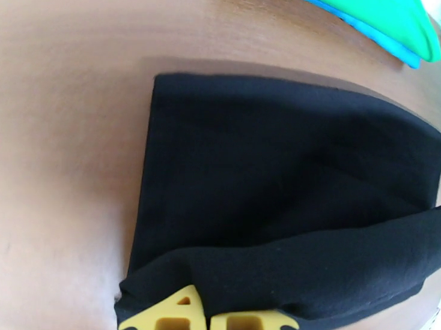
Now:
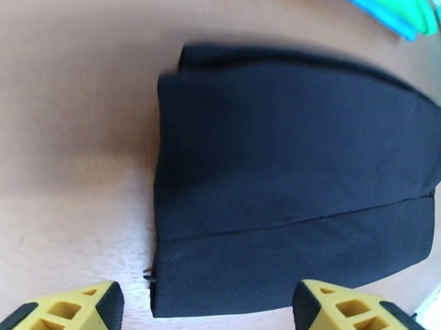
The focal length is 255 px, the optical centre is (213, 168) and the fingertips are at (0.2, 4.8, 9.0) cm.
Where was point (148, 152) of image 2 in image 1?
[132, 177]
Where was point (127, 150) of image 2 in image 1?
[111, 174]
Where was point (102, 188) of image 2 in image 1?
[86, 208]
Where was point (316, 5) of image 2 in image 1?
[316, 31]
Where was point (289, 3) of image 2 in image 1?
[287, 29]
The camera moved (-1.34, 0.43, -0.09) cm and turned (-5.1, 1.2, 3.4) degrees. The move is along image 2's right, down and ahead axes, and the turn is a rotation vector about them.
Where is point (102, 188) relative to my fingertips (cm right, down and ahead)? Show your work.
Same point in image 1: (86, 208)
Lens distortion: too large to triangulate
Estimated depth ≈ 14.2 cm
Right of the camera ≈ -6.7 cm
Down from the camera ≈ 1.2 cm
From the fingertips = (right, down, depth) − fingertips = (-6.7, 1.2, 14.2) − (0.2, 4.8, 9.0) = (-6.9, -3.6, 5.2) cm
Between the fingers? no
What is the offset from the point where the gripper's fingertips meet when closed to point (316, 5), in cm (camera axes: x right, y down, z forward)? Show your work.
Same point in image 1: (316, 31)
Lens distortion: too large to triangulate
Estimated depth ≈ 16.8 cm
Right of the camera ≈ 9.0 cm
Down from the camera ≈ -14.2 cm
From the fingertips = (right, down, depth) − fingertips = (9.0, -14.2, 16.8) − (0.2, 4.8, 9.0) = (8.8, -19.0, 7.8) cm
Between the fingers? no
